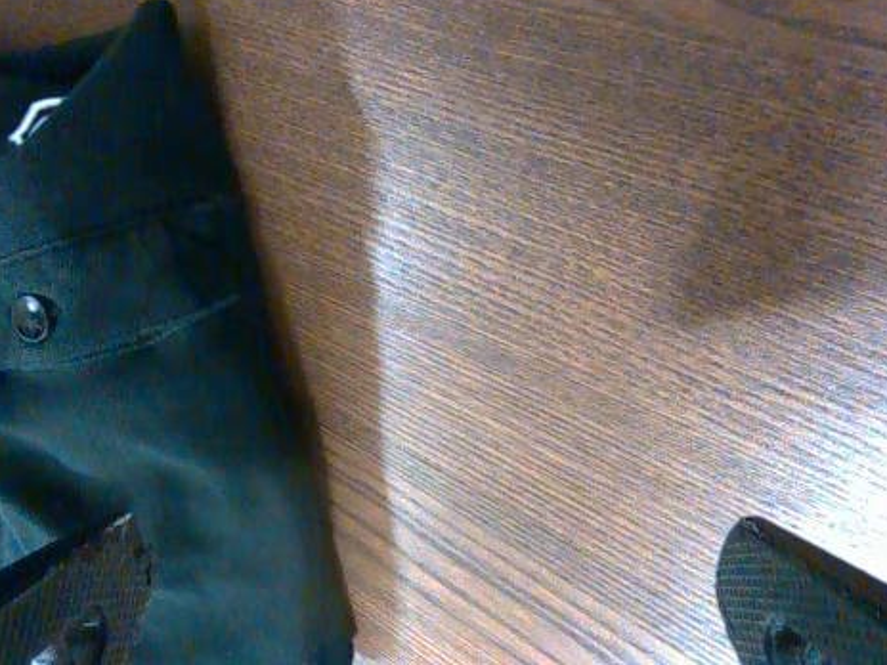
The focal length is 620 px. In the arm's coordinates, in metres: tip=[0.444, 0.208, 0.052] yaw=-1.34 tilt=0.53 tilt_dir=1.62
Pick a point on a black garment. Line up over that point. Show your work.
Black garment: at (123, 415)
Going straight down, the gripper lands at: (564, 396)
Gap right in the picture ≈ -0.107 m
Gap up in the picture ≈ -0.016 m
Picture right, in the arm's axes = (cos(yaw), sin(yaw)) = (cos(-1.34), sin(-1.34)) = (0.229, -0.973)
Picture up, in the arm's axes = (-sin(yaw), cos(yaw)) = (0.973, 0.229)
Move = gap right × picture right + gap up × picture up = -0.107 × (0.229, -0.973) + (-0.016) × (0.973, 0.229) = (-0.040, 0.100) m
New position = tip + move = (0.444, 0.208) + (-0.040, 0.100) = (0.404, 0.308) m
Distance to move = √((-0.040)² + 0.100²) = 0.108 m
Lined up before the move (within 0.02 m)? 0.108 ≥ 0.02, so no
